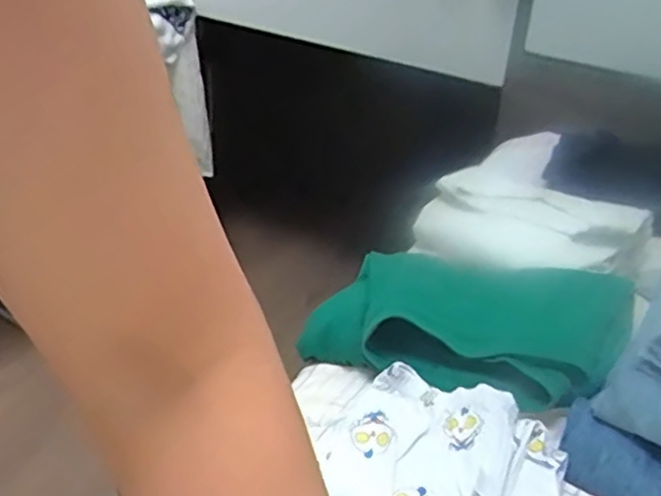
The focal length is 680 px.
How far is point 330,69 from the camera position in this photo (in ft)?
3.689

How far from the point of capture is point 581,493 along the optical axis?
52.8 centimetres

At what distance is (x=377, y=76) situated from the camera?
3.583 ft

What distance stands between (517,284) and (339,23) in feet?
1.980

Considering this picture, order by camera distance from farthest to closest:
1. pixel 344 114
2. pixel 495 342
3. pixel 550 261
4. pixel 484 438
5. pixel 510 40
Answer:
pixel 344 114 → pixel 510 40 → pixel 550 261 → pixel 495 342 → pixel 484 438

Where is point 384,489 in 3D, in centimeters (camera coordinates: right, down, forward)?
(3.9, 17.2, 48.3)

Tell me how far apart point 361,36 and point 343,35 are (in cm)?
3.6

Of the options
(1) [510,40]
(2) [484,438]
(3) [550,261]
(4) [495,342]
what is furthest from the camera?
(1) [510,40]

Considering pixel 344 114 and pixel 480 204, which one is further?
pixel 344 114

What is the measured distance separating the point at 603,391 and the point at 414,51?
2.200 feet

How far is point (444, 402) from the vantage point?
0.548m

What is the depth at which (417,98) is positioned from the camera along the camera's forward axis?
3.532ft

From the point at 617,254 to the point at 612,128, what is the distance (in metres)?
0.238

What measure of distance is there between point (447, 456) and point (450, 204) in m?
0.397

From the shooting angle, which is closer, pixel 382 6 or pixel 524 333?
pixel 524 333

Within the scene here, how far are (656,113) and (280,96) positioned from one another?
62.9cm

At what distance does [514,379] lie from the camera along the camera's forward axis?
581mm

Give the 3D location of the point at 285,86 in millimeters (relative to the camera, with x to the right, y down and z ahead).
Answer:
(-78, -280, 1174)

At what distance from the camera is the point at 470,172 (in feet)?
2.845

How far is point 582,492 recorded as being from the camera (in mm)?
528

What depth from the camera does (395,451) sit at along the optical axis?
1.649 feet

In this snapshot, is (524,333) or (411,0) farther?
(411,0)

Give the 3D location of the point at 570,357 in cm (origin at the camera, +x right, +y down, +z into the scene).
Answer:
(20.1, 9.1, 56.6)
